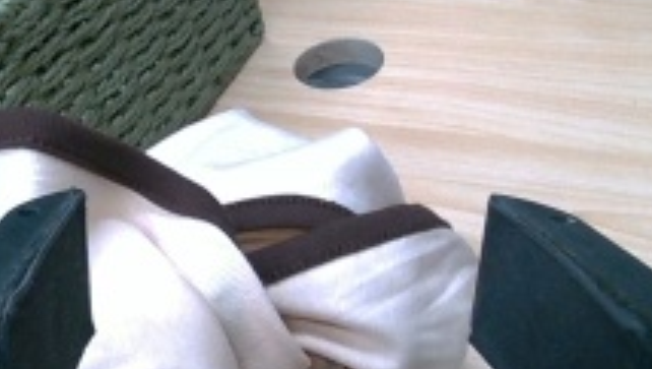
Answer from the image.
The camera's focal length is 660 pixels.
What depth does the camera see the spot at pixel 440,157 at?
I'd estimate 31.2 centimetres.
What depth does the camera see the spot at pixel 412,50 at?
I'd estimate 37.6 centimetres.
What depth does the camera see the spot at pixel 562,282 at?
I'd estimate 8.4 centimetres.
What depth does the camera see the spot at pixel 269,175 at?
I'd estimate 18.9 centimetres.
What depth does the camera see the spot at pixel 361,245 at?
I'd estimate 17.3 centimetres.
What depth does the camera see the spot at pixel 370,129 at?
I'd estimate 33.2 centimetres.
